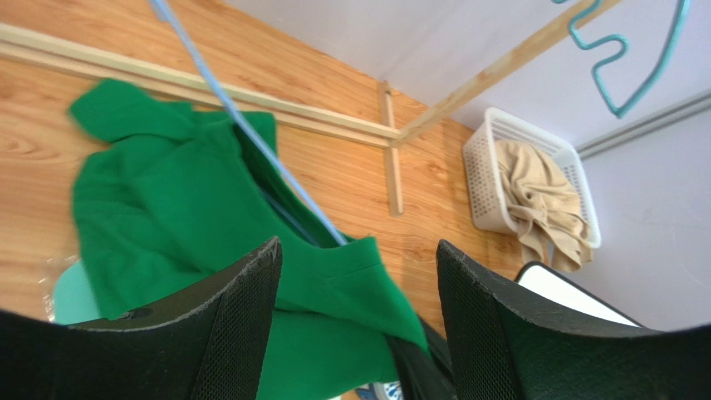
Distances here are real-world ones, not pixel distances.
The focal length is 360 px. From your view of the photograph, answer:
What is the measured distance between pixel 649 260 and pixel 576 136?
0.31 m

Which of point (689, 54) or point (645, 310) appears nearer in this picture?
point (689, 54)

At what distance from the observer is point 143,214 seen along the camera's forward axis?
37.2 cm

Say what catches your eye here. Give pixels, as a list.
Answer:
- thin light-blue hanger (250, 134)

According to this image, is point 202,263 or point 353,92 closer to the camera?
point 202,263

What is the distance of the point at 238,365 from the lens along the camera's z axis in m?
0.10

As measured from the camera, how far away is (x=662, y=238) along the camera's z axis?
28.21 inches

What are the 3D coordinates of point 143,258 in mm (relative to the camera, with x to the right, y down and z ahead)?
(-212, 54, 350)

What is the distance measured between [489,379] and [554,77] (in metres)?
0.75

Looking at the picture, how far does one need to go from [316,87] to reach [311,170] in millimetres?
164

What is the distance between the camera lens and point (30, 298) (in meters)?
0.34

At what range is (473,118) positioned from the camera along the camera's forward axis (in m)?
0.82

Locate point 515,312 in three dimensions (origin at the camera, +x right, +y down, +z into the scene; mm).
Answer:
(34, 24, 79)

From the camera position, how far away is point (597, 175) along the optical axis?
858 millimetres

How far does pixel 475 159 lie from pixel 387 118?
21.3 centimetres

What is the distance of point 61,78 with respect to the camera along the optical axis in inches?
16.43

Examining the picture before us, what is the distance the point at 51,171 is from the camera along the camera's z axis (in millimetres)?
384

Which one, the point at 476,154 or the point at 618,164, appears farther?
the point at 618,164
